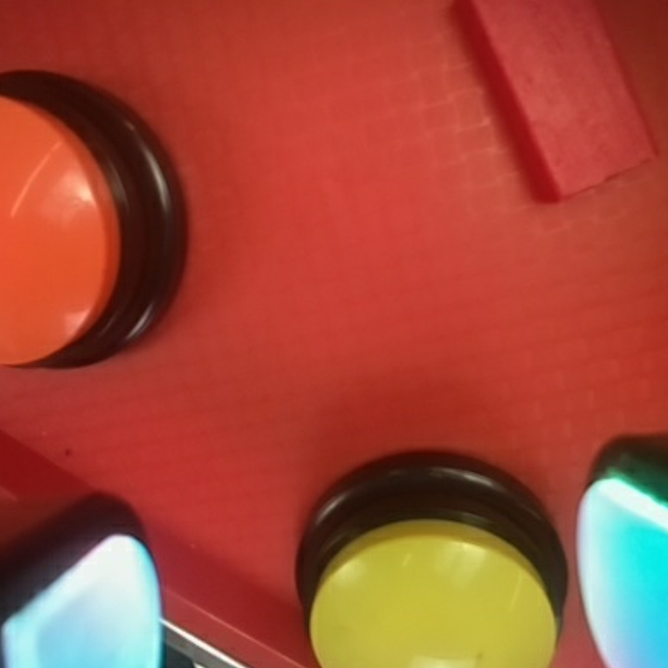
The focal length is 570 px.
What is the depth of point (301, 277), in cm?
17.1
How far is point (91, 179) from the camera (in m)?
0.135
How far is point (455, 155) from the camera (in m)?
0.161
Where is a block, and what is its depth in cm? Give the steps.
Position in the image: (528, 9)
Edges: (494, 96), (612, 44)
Size in pixels = sqrt((612 - 494)^2 + (96 - 44)^2) = 129 px
Physical size ≈ 3.2 cm
Distance = focal length * physical size / size in pixels = 570 * 3.2 / 129 = 14.1 cm
